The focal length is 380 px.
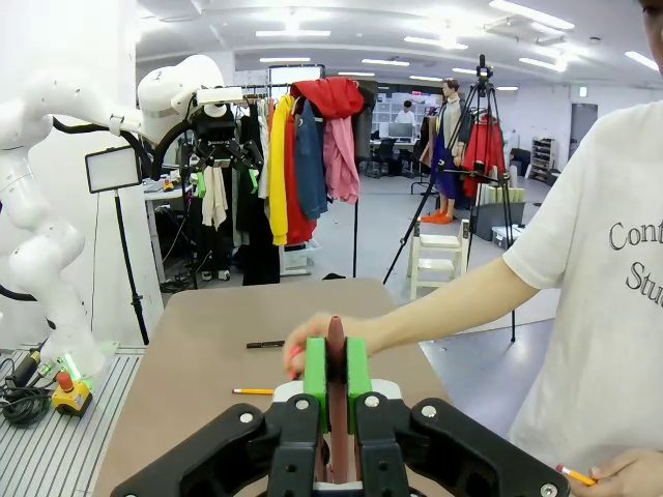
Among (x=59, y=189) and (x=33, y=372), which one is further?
(x=59, y=189)

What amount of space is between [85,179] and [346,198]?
1406mm

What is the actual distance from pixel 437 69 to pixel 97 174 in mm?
5824

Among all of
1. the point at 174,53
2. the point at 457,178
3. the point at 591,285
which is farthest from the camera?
the point at 174,53

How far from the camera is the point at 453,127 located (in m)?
4.272

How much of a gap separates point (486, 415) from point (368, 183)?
529.8 centimetres

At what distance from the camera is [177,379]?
0.679m

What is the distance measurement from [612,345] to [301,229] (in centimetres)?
173.7

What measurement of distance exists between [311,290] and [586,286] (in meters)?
0.728

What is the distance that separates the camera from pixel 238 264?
11.309 ft

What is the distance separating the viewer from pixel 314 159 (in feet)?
6.236

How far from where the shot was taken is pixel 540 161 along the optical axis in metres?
5.809

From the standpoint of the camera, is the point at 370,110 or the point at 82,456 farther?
the point at 370,110

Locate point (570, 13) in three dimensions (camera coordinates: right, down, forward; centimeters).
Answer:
(239.7, -248.0, 264.0)

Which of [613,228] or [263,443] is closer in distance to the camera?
[263,443]

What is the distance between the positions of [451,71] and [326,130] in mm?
4770

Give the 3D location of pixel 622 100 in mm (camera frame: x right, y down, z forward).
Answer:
(4834, -2660, 4519)

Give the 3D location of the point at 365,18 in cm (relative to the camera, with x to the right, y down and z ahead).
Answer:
(40.7, -296.7, 394.3)

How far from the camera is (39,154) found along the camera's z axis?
4.199 feet

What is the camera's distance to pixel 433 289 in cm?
289.5

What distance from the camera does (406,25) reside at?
13.295 ft

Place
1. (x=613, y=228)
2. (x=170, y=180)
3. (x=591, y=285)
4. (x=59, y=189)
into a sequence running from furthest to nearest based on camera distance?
(x=170, y=180) > (x=59, y=189) > (x=591, y=285) > (x=613, y=228)

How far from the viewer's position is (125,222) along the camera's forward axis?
5.744ft
